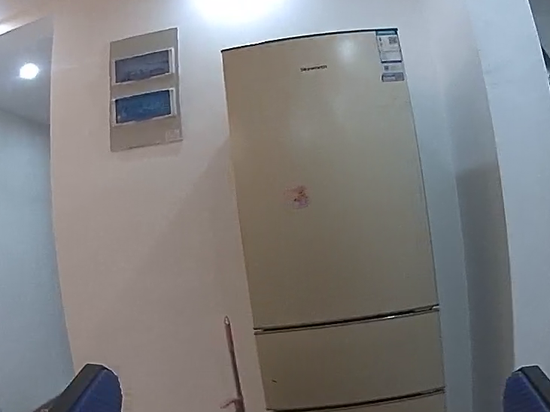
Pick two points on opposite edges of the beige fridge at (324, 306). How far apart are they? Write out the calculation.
Real size ≈ 50.9 cm
Opposite edges: (253, 316), (435, 292)
Apparent size = √((435 - 253)² + (316 - 292)²) = 184 px
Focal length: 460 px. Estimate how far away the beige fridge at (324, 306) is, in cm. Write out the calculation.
Distance = focal length × real size / apparent size = 460 × 50.9 / 184 = 127.2 cm
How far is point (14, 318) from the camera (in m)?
2.873
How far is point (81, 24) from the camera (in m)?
1.786
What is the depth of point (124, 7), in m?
1.782
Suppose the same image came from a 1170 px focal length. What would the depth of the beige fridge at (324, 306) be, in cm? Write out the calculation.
Distance = focal length × real size / apparent size = 1170 × 50.9 / 184 = 323.7 cm
